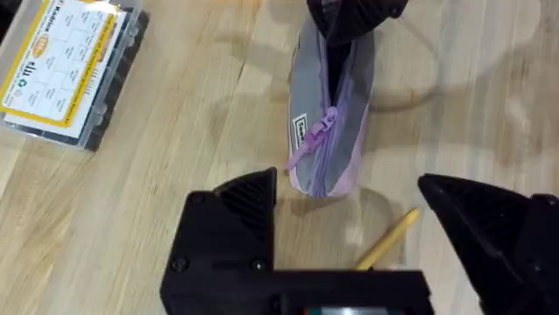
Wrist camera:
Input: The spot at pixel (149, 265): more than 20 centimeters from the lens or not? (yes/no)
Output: yes
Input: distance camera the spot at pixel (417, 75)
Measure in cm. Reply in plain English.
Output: Roughly 39.2 centimeters from the viewpoint.
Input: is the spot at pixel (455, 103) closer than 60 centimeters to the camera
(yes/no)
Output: yes
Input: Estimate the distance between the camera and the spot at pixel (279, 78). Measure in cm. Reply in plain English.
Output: It's roughly 39.5 centimeters from the lens.
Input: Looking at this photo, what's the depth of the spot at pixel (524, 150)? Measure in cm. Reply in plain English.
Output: About 36.8 centimeters from the camera.
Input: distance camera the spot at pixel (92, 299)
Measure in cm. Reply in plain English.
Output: That's 34.6 centimeters.
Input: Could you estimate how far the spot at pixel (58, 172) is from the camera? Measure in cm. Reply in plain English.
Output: Roughly 37.7 centimeters from the viewpoint.
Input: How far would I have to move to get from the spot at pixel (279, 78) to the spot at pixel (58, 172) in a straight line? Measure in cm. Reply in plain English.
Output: That's roughly 28.7 centimeters.
